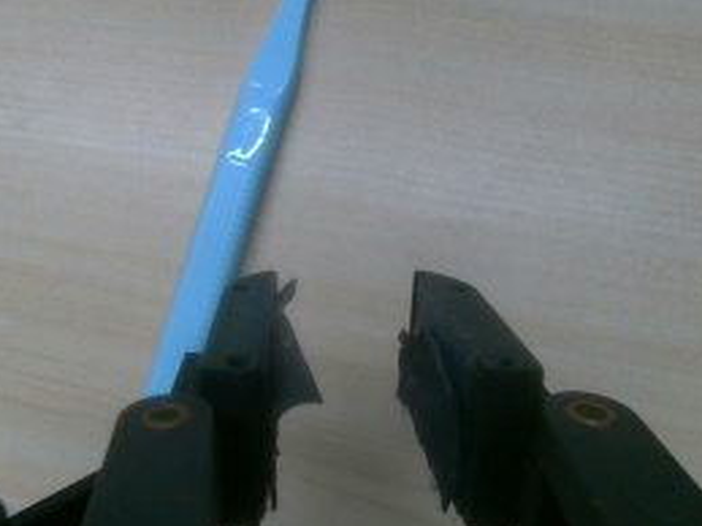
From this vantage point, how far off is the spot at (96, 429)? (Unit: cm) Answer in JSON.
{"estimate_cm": 13.7}
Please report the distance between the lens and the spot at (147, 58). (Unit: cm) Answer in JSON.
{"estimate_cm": 15.1}
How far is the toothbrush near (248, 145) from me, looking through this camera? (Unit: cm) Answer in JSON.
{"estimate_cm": 14.4}
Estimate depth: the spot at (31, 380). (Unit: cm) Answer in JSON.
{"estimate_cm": 13.9}
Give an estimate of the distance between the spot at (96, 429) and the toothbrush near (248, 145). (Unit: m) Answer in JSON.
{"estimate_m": 0.079}
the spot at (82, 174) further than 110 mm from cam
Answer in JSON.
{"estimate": true}
